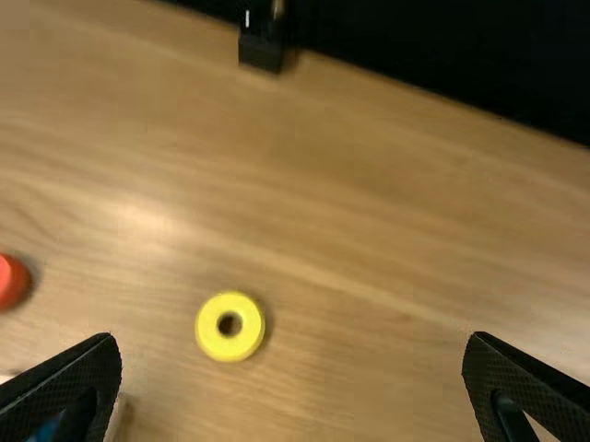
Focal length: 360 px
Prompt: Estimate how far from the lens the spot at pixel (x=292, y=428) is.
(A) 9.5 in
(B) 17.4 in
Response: (A)

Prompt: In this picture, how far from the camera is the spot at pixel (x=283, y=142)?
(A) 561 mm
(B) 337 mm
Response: (B)

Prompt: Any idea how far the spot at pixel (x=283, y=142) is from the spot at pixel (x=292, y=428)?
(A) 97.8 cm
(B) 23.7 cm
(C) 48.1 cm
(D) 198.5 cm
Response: (B)

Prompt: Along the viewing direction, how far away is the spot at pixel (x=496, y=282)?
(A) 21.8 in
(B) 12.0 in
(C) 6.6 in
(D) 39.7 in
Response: (B)

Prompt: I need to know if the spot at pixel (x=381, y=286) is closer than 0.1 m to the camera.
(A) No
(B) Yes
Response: (A)

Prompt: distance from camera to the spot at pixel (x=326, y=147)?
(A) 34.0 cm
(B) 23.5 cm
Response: (A)

